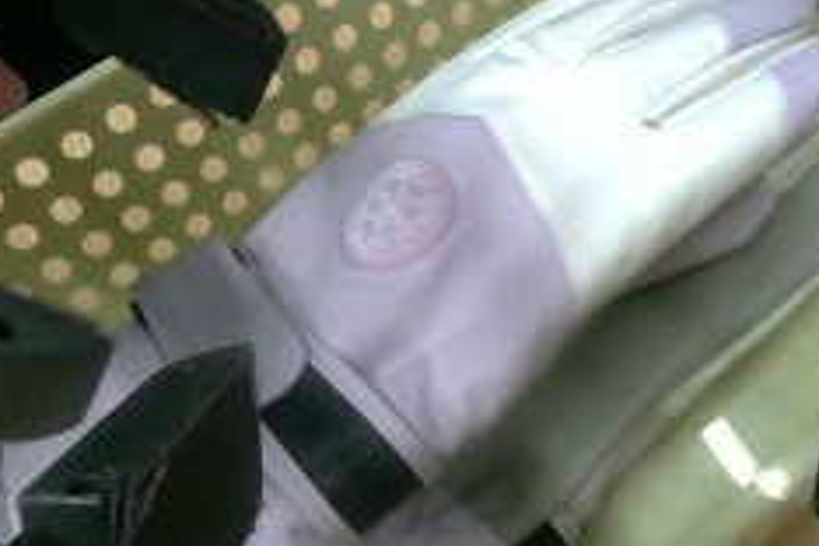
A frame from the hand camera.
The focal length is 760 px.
Query: Compared with the glove at pixel (575, 141), is the round embossed badge at pixel (400, 215) further right or left in the photo?
A) left
B) right
Result: A
Query: Estimate the width of the round embossed badge at pixel (400, 215): is it below 1.2 centimetres?
A) Yes
B) No
Result: B
